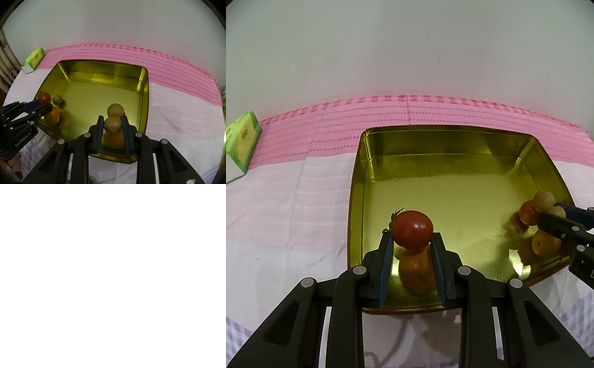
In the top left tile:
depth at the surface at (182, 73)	218 millimetres
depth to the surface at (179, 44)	205 millimetres
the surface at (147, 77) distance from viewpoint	151 millimetres
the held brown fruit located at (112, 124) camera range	105 millimetres
